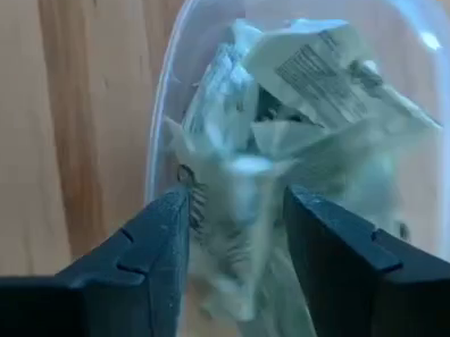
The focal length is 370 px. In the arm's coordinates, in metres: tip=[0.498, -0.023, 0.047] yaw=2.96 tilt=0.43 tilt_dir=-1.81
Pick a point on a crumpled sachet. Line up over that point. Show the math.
Crumpled sachet: pixel (236, 226)
Where the gripper would land: (238, 194)
Error right in the image ≈ 0.001 m
Error up in the image ≈ -0.010 m
Image right, in the arm's axes = (cos(yaw), sin(yaw)) = (cos(2.96), sin(2.96)) = (-0.984, 0.181)
Image up, in the arm's axes = (-sin(yaw), cos(yaw)) = (-0.181, -0.984)
Move = error right × image right + error up × image up = 0.001 × (-0.984, 0.181) + (-0.010) × (-0.181, -0.984) = (0.001, 0.010) m
Target = tip + move = (0.498, -0.023) + (0.001, 0.010) = (0.499, -0.013) m
Length of the move = √(0.001² + 0.010²) = 0.010 m
Lined up already (within 0.02 m)? 0.010 < 0.02, so yes
